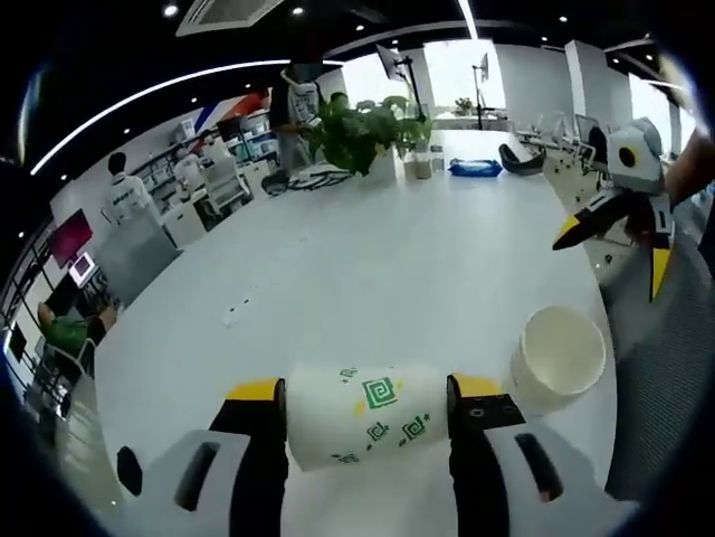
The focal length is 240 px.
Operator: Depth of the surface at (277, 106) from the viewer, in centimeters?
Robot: About 114.4cm
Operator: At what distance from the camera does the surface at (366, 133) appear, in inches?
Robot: About 23.1in
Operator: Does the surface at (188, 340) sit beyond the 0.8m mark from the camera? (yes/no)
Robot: No
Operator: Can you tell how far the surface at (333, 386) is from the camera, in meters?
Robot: About 0.102m
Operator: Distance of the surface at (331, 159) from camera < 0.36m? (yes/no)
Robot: No
